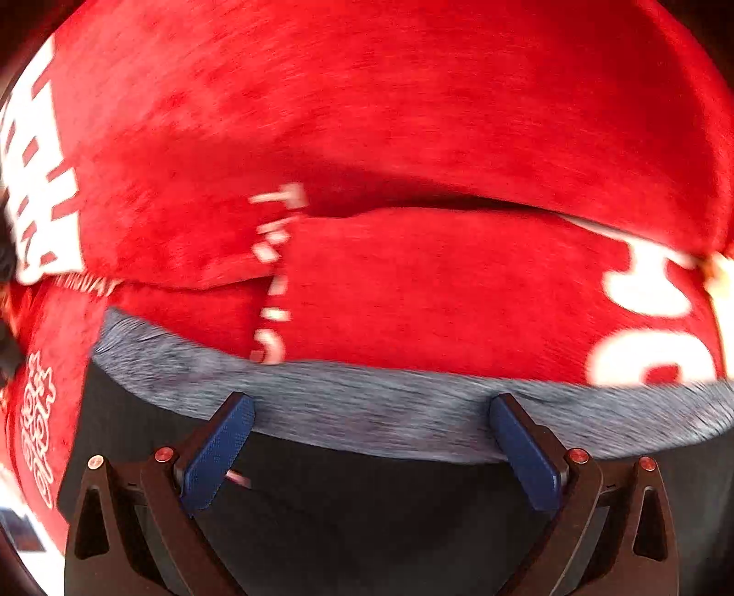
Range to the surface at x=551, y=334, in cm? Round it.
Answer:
12 centimeters
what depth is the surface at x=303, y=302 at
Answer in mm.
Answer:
143 millimeters
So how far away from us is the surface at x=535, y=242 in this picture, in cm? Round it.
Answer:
13 centimeters
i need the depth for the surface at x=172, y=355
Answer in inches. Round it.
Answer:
6 inches
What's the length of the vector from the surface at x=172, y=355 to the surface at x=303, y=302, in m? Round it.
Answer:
0.10 meters
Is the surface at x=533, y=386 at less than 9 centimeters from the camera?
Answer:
no
